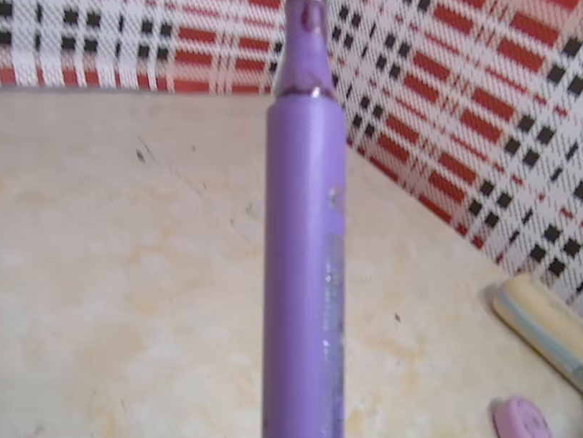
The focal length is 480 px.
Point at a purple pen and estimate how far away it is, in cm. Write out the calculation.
Pixel: (307, 151)
Endpoints: (263, 321), (342, 322)
Size in pixels = sqrt((342 - 263)^2 + (322 - 321)^2) = 79 px
Actual size: about 1.3 cm
Depth = focal length * actual size / size in pixels = 480 * 1.3 / 79 = 7.9 cm
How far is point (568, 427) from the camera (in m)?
0.472
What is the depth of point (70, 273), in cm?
39.6
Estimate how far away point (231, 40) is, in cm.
81.8
